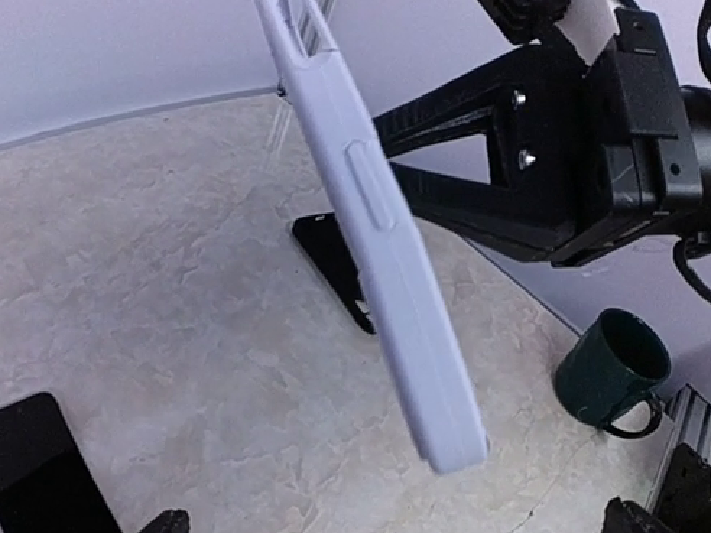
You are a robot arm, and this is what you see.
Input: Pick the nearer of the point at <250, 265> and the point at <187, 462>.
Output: The point at <187, 462>.
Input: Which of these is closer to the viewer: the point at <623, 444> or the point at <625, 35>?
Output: The point at <625, 35>.
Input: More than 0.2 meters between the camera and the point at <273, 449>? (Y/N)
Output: Y.
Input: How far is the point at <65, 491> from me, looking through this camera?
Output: 0.255 meters.
